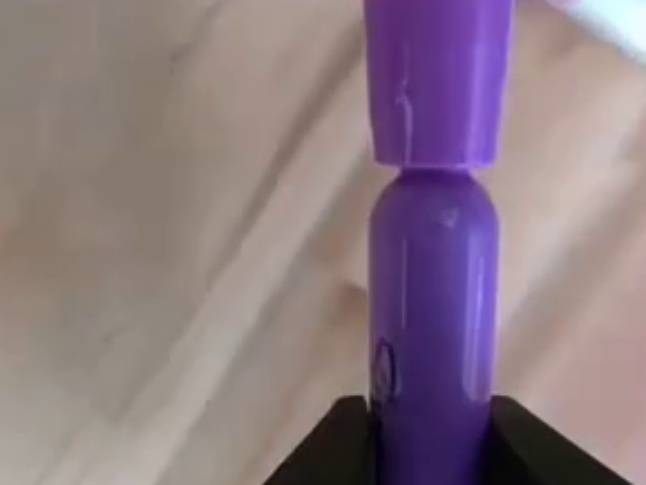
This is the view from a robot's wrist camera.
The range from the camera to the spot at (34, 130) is 120 mm.
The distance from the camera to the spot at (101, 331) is 130 mm.
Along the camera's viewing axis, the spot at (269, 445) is 141 mm out.
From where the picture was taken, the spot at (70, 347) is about 129 mm away.
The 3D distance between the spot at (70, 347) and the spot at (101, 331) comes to 6 mm.
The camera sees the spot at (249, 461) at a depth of 141 mm.
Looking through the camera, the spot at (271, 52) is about 124 mm away.
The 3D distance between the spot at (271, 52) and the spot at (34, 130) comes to 40 mm.
